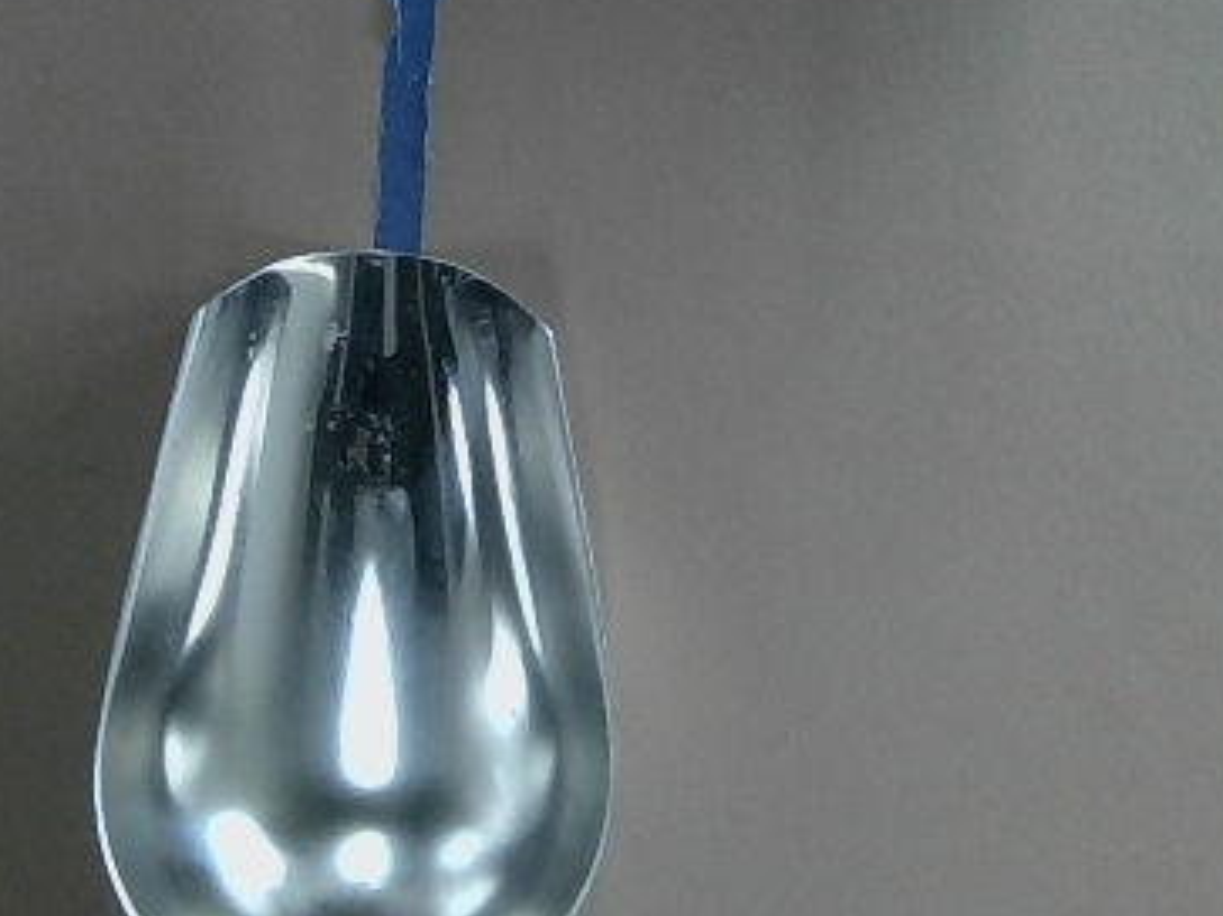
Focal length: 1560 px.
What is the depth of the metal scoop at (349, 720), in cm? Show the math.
Actual span: about 9.7 cm
Endpoints: (102, 720), (604, 720)
Span in pixels = 604 - 102 = 502 px
Depth = focal length * actual span / span in pixels = 1560 * 9.7 / 502 = 30.1 cm
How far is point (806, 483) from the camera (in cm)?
32.5
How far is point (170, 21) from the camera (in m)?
0.317
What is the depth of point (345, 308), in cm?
31.2
